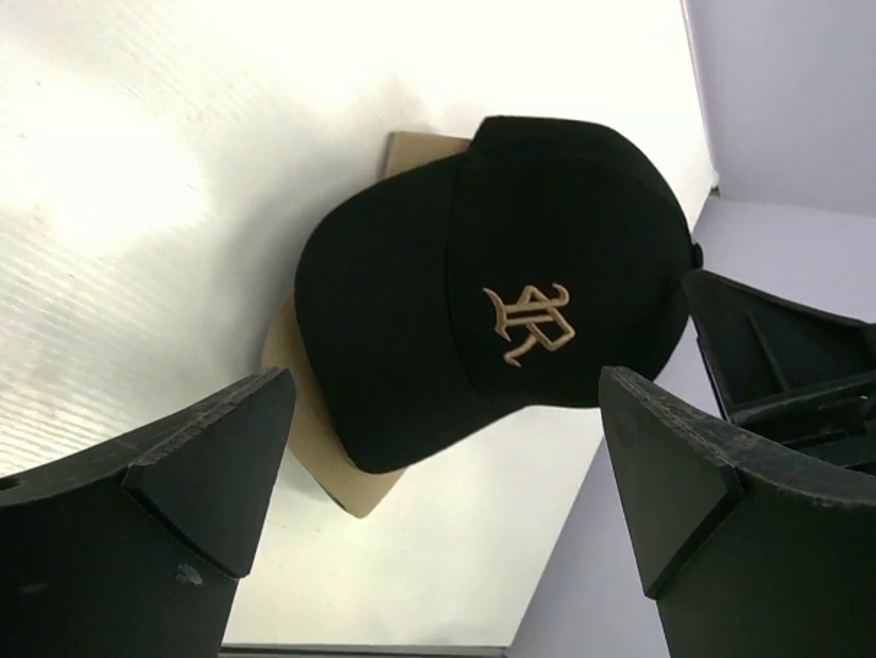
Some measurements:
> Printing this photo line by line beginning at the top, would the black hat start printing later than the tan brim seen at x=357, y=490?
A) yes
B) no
B
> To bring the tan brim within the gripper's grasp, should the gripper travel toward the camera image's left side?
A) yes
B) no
A
